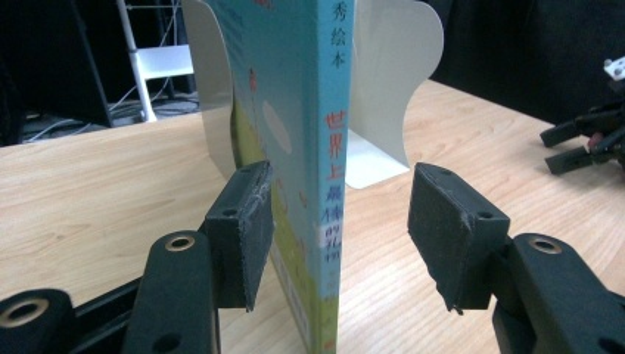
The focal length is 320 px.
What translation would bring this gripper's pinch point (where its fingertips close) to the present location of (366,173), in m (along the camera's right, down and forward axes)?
(0.052, -0.012, 0.254)

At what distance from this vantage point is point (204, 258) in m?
0.07

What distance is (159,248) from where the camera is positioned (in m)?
0.07

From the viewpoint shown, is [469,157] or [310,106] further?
[469,157]

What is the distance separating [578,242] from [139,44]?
2056 mm

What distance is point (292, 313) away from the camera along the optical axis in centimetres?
21.2

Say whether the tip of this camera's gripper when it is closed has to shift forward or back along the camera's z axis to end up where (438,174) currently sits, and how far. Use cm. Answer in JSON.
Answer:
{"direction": "back", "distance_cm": 1.9}

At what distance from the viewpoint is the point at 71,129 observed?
1624 mm

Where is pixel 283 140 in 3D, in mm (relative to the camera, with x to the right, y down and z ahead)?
(-10, -13, 112)

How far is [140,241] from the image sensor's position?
10.46 inches

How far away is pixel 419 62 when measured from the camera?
0.33 m

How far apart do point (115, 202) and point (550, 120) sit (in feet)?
4.53

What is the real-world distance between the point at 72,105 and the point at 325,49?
6.063ft

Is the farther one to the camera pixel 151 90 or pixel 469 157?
pixel 151 90

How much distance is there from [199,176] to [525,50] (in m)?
1.34

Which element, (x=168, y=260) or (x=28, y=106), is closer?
(x=168, y=260)

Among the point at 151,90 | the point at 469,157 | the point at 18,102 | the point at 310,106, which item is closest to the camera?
the point at 310,106

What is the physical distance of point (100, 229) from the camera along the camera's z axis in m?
0.28

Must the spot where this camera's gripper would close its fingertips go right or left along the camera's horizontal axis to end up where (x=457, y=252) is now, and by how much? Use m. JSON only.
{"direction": "right", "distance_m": 0.026}

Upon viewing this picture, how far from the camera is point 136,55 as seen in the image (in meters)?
1.55

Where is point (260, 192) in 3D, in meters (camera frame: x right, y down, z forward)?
(-0.014, 0.004, 0.087)

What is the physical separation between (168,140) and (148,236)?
0.17 meters

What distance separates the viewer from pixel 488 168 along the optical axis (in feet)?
1.29

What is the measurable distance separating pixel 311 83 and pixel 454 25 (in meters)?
1.62

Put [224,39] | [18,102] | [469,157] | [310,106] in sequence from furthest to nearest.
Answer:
[18,102] → [469,157] → [224,39] → [310,106]

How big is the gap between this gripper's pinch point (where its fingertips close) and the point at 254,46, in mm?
76

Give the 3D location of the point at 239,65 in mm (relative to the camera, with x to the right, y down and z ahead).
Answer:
(-42, -64, 182)
